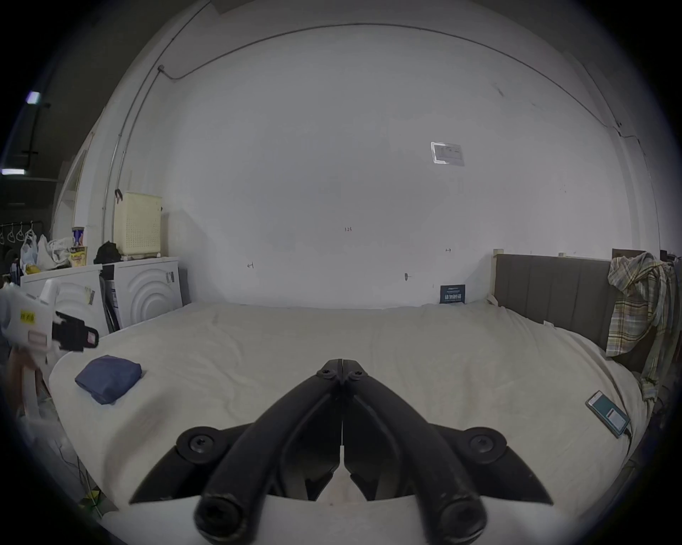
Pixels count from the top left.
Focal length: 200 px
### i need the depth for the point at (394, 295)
45.6 in

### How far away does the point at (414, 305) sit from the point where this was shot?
45.4 in

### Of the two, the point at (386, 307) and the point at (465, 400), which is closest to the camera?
the point at (465, 400)

